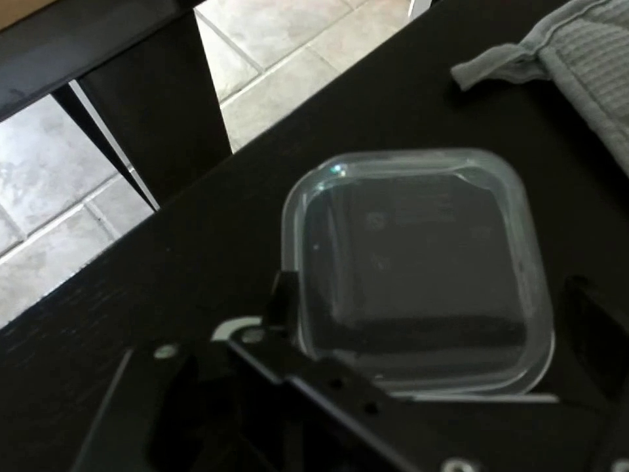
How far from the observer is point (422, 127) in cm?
20.2

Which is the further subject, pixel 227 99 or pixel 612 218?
pixel 227 99

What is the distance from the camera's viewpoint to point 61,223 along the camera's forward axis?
1012 millimetres

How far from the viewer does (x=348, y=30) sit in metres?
1.218

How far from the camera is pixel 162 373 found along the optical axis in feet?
0.329

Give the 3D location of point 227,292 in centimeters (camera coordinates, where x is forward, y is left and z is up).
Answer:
(17.4, 3.1, -2.0)

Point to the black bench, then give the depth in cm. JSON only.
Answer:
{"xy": [188, 275], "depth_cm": 17.6}

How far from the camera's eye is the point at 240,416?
118mm

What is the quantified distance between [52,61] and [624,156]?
0.320 m

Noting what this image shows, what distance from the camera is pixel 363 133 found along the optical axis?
0.657 ft

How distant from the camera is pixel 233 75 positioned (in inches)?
45.54

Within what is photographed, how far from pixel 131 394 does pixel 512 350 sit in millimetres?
125

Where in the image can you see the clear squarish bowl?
(418, 262)

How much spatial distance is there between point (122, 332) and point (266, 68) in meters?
1.093

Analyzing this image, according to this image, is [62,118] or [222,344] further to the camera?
[62,118]

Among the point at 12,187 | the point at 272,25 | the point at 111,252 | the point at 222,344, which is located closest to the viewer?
the point at 222,344

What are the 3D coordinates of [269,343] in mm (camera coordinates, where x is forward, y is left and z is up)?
(113, 10, -25)

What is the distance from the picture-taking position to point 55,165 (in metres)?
1.049

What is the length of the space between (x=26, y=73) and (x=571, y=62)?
0.303m
